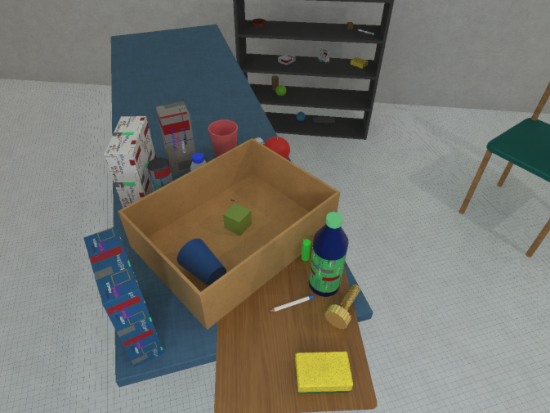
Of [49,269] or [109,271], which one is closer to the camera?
[109,271]

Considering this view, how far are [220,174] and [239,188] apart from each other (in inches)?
3.19

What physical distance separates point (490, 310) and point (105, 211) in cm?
202.6

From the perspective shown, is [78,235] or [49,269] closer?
[49,269]

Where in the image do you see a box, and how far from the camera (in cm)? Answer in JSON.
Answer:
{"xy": [122, 296], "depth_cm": 61.4}

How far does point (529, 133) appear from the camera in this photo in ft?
6.717

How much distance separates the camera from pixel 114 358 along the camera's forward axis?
5.445 feet

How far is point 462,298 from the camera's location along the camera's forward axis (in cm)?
189.8

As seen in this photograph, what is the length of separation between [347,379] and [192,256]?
1.264 ft

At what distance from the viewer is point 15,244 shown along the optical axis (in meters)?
2.089

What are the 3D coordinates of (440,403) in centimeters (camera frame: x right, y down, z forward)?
(62.5, 74.3, 156.4)

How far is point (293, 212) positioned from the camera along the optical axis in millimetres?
1044

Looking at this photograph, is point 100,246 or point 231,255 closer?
point 100,246

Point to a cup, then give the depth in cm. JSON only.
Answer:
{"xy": [223, 141], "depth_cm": 112.0}

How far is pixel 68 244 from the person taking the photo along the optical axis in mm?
2094

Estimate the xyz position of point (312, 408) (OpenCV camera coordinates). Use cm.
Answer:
(6.4, 34.9, 70.7)

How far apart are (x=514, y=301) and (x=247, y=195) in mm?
1489

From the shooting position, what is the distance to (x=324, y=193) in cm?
96.3

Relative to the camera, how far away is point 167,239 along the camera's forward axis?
973mm
